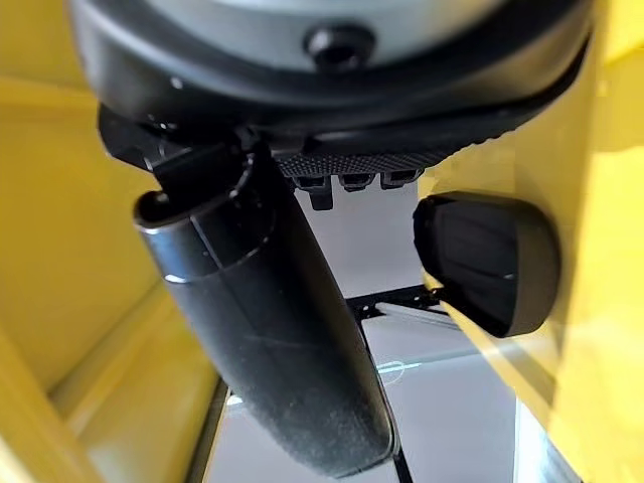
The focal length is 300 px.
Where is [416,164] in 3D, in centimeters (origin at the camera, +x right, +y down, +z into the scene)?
(2.5, -2.3, 8.0)

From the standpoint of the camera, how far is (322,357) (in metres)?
0.065

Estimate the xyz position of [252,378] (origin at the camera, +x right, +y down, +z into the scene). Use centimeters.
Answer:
(-1.4, 2.7, 6.4)

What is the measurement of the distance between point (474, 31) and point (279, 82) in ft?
0.090

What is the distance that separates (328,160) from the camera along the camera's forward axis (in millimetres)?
71

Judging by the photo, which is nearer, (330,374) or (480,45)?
(480,45)

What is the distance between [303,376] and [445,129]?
0.187 ft

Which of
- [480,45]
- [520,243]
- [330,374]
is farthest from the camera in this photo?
[520,243]

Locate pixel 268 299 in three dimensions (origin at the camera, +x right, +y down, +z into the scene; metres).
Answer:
(-0.010, 0.009, 0.057)

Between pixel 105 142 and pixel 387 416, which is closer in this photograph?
pixel 105 142

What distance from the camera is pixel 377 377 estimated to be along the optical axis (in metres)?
0.083

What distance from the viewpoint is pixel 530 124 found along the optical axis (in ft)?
0.843

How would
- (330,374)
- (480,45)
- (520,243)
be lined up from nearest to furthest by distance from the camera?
(480,45), (330,374), (520,243)

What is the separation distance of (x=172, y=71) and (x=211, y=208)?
0.020 m

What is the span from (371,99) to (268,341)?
0.047 metres

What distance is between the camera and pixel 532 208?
268 millimetres

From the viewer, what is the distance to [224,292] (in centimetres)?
5.5

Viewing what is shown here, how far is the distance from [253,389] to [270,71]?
6.0 centimetres

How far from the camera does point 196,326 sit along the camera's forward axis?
60 millimetres

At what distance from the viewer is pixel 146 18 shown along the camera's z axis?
0.040 meters

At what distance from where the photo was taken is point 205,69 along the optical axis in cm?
4.2

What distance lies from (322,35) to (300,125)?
0.049 feet

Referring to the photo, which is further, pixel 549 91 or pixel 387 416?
pixel 387 416
